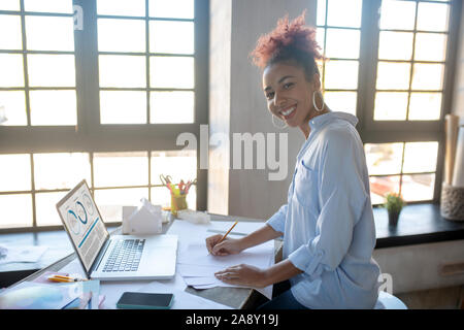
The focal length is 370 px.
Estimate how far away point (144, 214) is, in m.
1.50
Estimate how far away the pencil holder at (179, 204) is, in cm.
181.2
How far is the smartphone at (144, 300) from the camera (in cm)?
97.8
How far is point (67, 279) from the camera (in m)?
1.08
